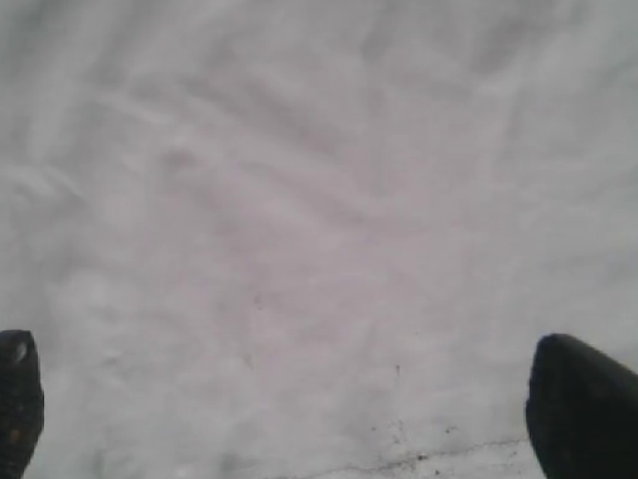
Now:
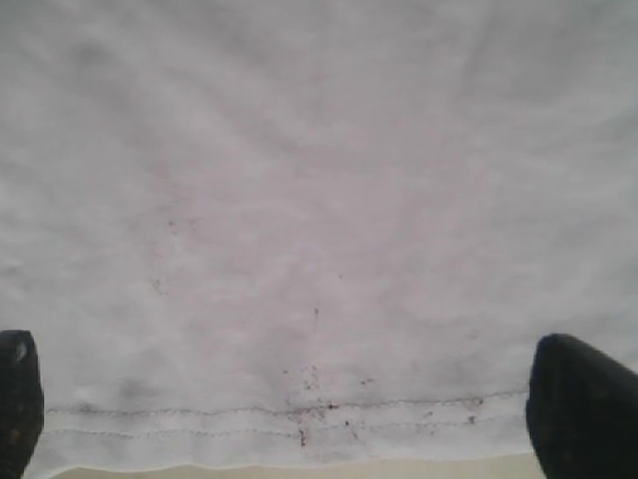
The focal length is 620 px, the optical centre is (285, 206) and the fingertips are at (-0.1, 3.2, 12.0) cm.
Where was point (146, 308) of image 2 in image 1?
[239, 383]
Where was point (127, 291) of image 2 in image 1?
[220, 369]
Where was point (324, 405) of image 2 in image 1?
[414, 456]
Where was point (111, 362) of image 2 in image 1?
[209, 439]
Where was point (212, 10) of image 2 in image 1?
[280, 111]
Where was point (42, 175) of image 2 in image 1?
[137, 271]
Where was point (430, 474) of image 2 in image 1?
out of view
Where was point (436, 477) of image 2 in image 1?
out of view
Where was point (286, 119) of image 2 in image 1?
[351, 196]
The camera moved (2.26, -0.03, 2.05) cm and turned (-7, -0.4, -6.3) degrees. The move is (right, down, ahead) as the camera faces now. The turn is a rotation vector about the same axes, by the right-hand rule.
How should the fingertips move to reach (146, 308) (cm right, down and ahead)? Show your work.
Match in image 1: (239, 383)
Lens distortion: small
Without the rotation = (239, 383) rotated by (7, 0.4, 6.3) degrees = (230, 298)
Parallax in x = 230 - 146 = 84 px
Pixels from centre = 230 - 285 = -55 px
Depth = (focal length · move right - pixels from centre · move ahead) / parallax = (620 · 2.26 - (-55) · 2.05) / 84 = (1401.2 - (-112.75)) / 84 = 1513.95 / 84 = 18.0 cm
Right of the camera = (x - centre x) · depth / focal length = (146 - 285) · 18.0 / 620 = -4.0 cm
Down from the camera = (y - centre y) · depth / focal length = (308 - 206) · 18.0 / 620 = 3.0 cm
From the fingertips = (right, down, depth) - fingertips = (-4.0, 3.0, 18.0) - (-0.1, 3.2, 12.0) = (-3.9, -0.2, 6.0) cm
Between the fingers? no
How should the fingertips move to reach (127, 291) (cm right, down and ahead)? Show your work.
Match in image 1: (220, 369)
Lens distortion: small
Without the rotation = (220, 369) rotated by (7, 0.4, 6.3) degrees = (213, 283)
Parallax in x = 213 - 127 = 86 px
Pixels from centre = 213 - 285 = -72 px
Depth = (focal length · move right - pixels from centre · move ahead) / parallax = (620 · 2.26 - (-72) · 2.05) / 86 = (1401.2 - (-147.6)) / 86 = 1548.8 / 86 = 18.0 cm
Right of the camera = (x - centre x) · depth / focal length = (127 - 285) · 18.0 / 620 = -4.6 cm
Down from the camera = (y - centre y) · depth / focal length = (291 - 206) · 18.0 / 620 = 2.5 cm
From the fingertips = (right, down, depth) - fingertips = (-4.6, 2.5, 18.0) - (-0.1, 3.2, 12.0) = (-4.5, -0.7, 6.0) cm
Between the fingers? no
